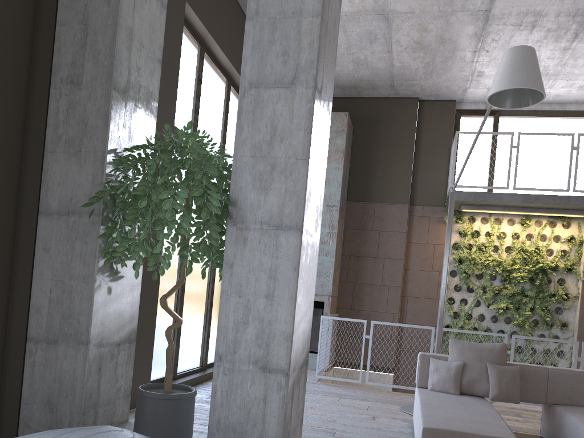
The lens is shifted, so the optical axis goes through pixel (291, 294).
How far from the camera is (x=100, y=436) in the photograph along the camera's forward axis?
81.3 inches

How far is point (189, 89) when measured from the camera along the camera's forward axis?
5989 mm

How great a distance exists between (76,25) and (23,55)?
0.34 metres

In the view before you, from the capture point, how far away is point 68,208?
281 cm

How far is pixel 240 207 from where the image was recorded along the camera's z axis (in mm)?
2585

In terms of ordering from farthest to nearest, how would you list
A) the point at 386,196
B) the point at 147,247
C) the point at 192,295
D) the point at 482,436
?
the point at 386,196 → the point at 192,295 → the point at 482,436 → the point at 147,247

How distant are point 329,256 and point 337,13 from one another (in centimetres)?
590

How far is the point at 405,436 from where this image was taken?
194 inches

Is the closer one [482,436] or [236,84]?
[482,436]

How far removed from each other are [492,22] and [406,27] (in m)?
1.12

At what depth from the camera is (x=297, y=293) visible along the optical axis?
252 cm

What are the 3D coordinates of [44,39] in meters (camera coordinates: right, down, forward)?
(-1.43, -1.47, 2.88)

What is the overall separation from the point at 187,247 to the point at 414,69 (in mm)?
6969

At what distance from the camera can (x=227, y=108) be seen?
713cm

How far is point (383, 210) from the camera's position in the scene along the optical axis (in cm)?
930

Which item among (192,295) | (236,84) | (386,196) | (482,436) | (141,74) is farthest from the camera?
(386,196)

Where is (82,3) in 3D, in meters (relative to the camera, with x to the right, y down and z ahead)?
(-1.18, -1.64, 2.82)

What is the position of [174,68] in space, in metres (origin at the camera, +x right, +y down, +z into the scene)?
(-1.21, -2.34, 5.17)

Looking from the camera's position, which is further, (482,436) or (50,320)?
(482,436)

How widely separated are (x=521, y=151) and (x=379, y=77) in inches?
115

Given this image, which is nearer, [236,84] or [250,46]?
[250,46]

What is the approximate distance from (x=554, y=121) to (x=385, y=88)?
10.0ft

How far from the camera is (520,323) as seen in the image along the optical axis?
8877 millimetres
